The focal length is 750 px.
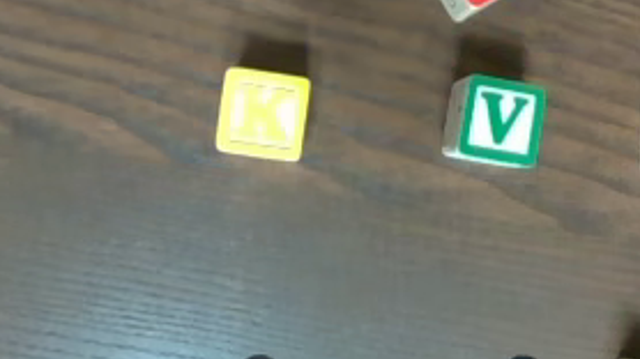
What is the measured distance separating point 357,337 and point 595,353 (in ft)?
0.324

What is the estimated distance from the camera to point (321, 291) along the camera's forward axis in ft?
0.982

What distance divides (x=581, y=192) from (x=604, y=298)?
4.5 cm

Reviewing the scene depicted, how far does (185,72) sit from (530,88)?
0.435 feet

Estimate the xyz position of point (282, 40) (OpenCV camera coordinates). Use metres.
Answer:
(-0.014, -0.055, 0.296)

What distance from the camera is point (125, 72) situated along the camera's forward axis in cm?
29.4

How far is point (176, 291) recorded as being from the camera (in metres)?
0.297

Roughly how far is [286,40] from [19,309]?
0.473 feet

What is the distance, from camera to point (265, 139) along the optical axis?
0.876 ft

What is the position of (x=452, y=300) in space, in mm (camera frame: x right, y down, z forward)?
(54, 48, 302)

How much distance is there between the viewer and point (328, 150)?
298mm

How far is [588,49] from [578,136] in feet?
0.121

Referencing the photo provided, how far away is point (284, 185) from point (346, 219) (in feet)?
0.092

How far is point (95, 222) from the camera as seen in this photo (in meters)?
0.295

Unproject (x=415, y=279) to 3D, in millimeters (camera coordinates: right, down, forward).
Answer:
(39, 40, 301)

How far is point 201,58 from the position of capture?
295 millimetres

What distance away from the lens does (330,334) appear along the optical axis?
300mm

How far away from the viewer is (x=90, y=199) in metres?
0.295
